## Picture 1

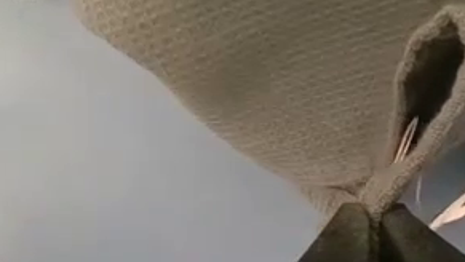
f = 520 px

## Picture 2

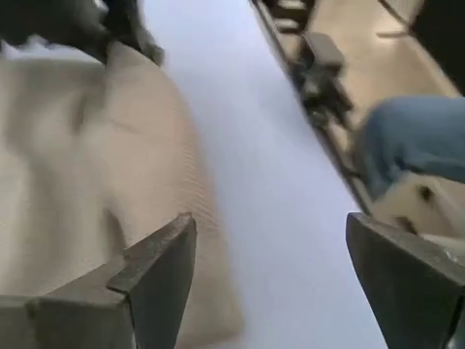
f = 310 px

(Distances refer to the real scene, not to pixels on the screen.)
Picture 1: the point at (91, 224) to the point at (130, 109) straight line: 11 centimeters.
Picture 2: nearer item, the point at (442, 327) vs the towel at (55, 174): The point at (442, 327).
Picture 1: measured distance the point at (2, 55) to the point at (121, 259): 21 centimeters.
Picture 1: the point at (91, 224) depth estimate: 39 centimeters.
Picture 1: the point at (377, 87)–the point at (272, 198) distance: 10 centimeters.
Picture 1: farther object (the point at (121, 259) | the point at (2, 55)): The point at (2, 55).
